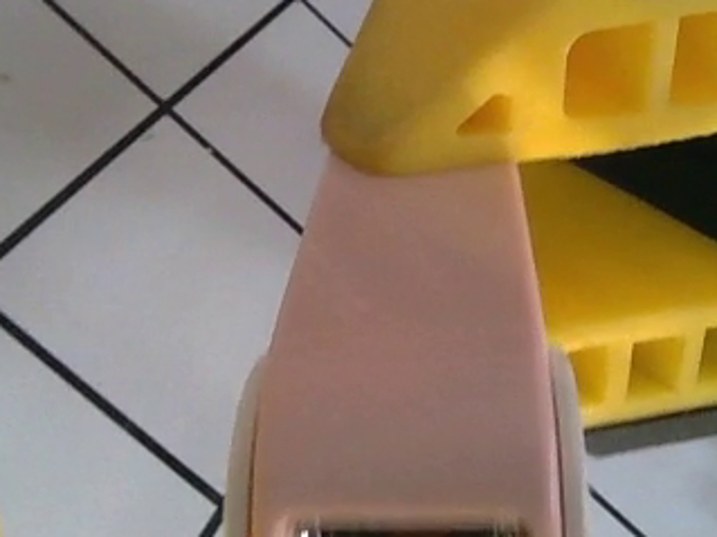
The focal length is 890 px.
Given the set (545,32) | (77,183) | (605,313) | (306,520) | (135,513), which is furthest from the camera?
(77,183)

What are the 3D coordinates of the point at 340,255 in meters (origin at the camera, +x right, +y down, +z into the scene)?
(-0.002, -0.001, 0.083)

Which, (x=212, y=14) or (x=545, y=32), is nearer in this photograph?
(x=545, y=32)

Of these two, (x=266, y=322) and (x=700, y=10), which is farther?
(x=266, y=322)

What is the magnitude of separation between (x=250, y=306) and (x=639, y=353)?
199 millimetres

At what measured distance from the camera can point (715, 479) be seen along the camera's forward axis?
0.407 m

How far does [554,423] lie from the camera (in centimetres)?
6.6

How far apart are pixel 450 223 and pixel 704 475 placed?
0.363 meters

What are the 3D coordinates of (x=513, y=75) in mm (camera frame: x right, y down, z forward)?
(16, -20, 92)

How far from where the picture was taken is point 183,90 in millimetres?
331

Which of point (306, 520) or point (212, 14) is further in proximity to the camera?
point (212, 14)

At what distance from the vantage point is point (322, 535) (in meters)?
0.068

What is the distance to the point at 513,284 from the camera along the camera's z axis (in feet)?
0.249

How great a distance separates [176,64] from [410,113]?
25.9 cm

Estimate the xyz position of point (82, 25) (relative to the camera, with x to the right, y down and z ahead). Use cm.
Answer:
(-9.9, -8.7, 31.8)

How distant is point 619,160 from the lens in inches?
5.93

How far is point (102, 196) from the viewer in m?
0.296

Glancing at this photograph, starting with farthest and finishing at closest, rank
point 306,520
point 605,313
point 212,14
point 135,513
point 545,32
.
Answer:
point 212,14
point 135,513
point 605,313
point 545,32
point 306,520

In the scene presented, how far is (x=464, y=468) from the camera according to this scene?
0.064 metres

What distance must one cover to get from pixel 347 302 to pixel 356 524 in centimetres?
2.0

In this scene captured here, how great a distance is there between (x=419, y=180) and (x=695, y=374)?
57 millimetres

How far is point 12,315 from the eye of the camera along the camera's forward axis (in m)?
0.264
